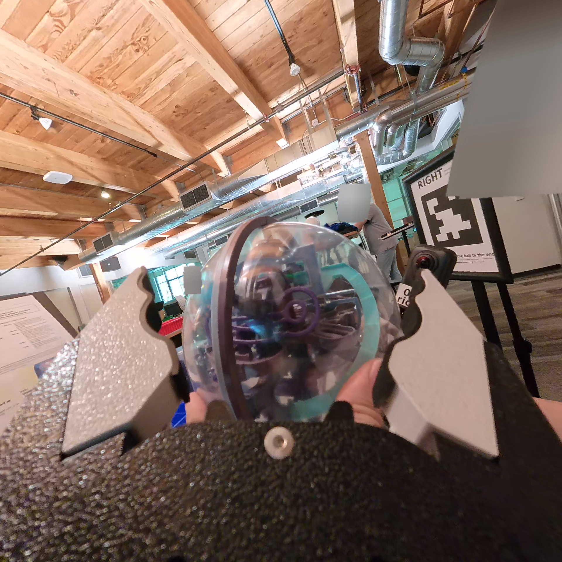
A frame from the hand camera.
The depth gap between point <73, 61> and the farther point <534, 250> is 92 centimetres.
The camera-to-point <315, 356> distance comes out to 13 centimetres.
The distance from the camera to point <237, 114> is 350 centimetres.
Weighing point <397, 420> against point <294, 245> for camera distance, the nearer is point <397, 420>.
